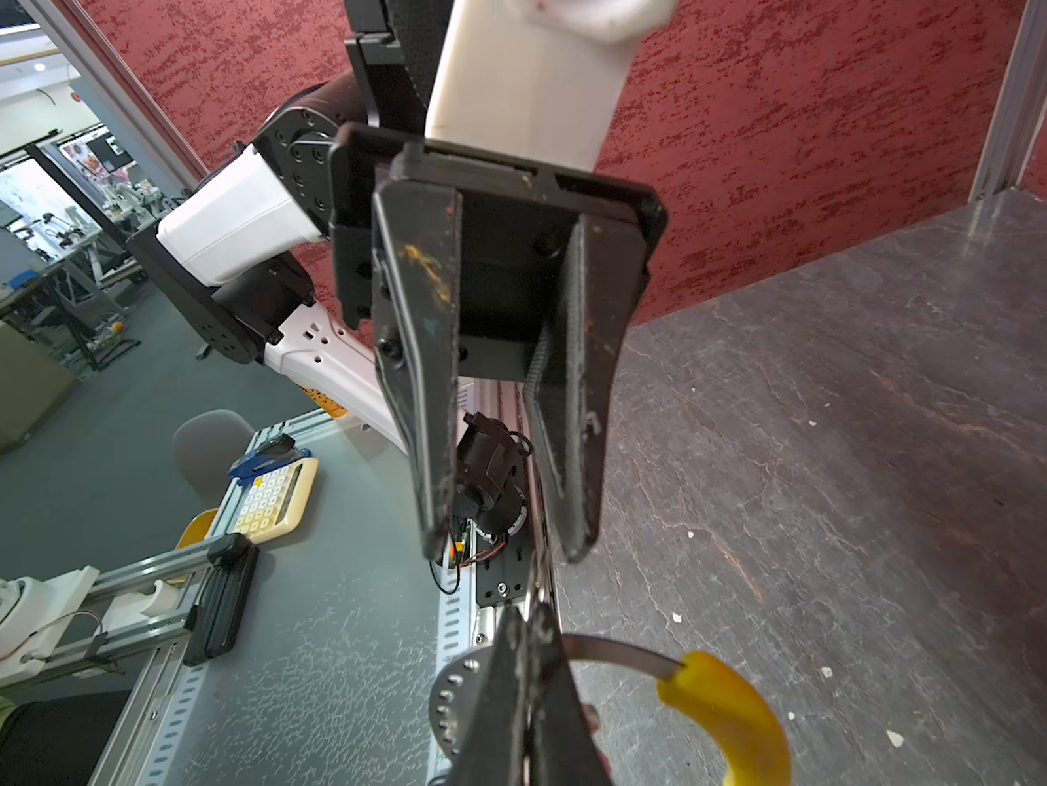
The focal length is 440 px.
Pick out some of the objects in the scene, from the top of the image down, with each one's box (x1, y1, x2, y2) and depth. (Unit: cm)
gray chair: [172, 409, 255, 509]; 101.9 cm
blue stapler: [228, 433, 311, 487]; 76.2 cm
yellow calculator: [231, 458, 319, 544]; 69.5 cm

